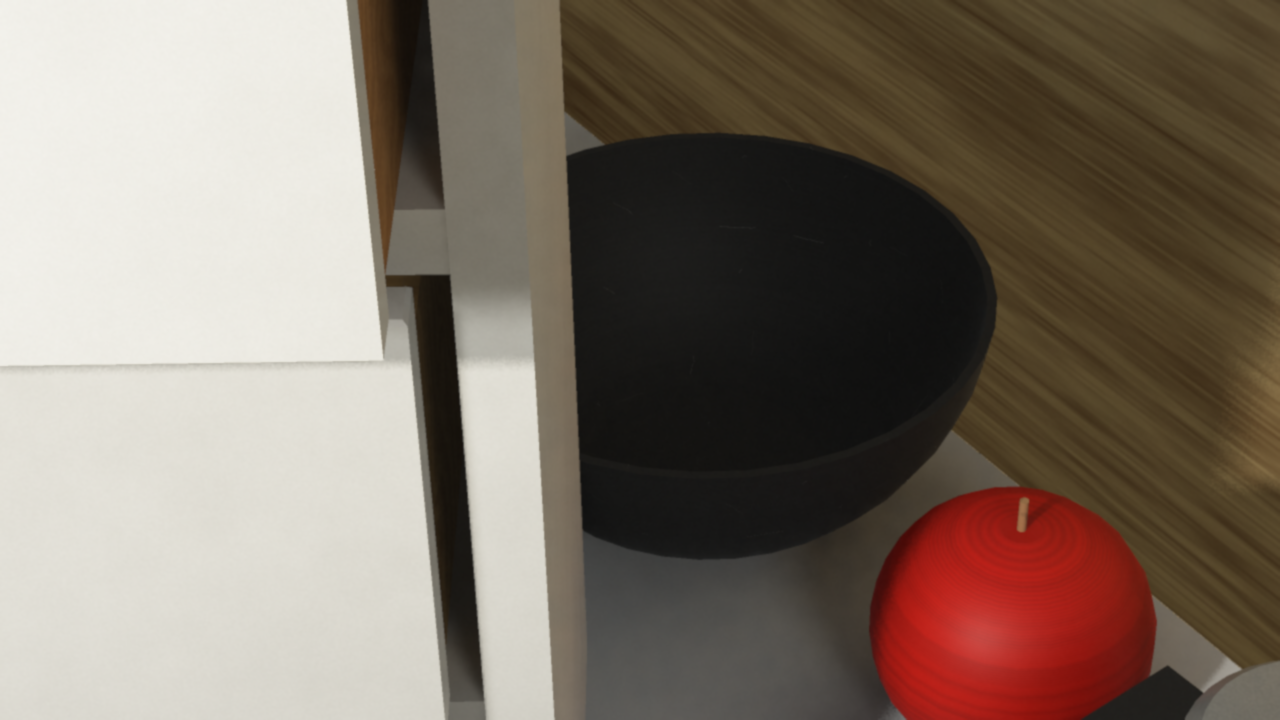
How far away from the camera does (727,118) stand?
118.4cm

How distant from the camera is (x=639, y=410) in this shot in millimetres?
832

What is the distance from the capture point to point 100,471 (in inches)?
18.95

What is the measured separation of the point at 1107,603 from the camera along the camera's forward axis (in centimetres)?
67.1

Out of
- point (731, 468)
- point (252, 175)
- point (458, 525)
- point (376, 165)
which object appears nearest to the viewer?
point (252, 175)

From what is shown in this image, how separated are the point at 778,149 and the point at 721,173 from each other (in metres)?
0.022

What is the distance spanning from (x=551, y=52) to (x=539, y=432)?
113 mm

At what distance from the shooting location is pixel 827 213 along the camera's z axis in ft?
2.746

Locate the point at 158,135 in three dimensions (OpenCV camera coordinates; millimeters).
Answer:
(-75, -35, 392)

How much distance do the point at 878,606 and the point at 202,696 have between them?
9.26 inches

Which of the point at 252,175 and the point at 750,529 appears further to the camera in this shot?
the point at 750,529

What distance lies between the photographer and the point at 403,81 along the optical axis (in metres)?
0.478

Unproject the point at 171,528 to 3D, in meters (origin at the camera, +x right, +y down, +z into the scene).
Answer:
(-0.091, 0.033, 0.490)

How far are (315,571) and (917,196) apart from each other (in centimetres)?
36.1

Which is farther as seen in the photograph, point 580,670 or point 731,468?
point 731,468

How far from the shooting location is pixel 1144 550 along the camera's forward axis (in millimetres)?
1024

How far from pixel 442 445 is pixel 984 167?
0.516m

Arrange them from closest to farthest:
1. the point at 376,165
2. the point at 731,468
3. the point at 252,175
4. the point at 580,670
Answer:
the point at 252,175 → the point at 376,165 → the point at 580,670 → the point at 731,468

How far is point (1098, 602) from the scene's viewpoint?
2.198 feet

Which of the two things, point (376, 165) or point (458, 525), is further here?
point (458, 525)

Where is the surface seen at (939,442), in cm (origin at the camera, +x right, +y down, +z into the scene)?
(8.9, 2.4, 74.6)

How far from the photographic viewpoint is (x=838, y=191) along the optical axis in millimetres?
833

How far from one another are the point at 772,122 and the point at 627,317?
0.324 meters
